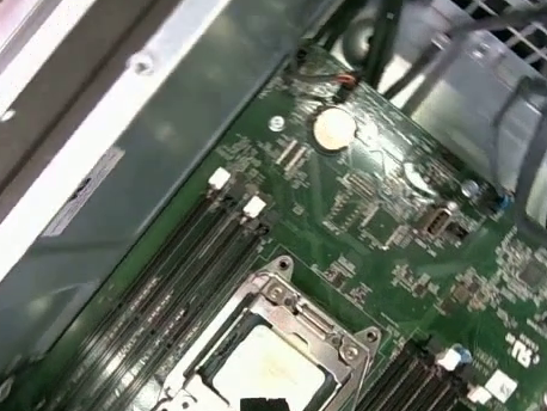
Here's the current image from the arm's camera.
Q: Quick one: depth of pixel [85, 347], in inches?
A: Estimated at 8.7in.
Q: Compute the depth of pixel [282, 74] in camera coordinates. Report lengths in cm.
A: Its depth is about 23.8cm.
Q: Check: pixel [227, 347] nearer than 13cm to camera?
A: No.
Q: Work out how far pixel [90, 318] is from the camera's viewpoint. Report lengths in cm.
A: It's about 22.3cm away.
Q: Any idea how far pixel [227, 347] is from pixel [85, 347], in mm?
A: Approximately 70mm.
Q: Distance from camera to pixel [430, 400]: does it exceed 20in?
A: No.
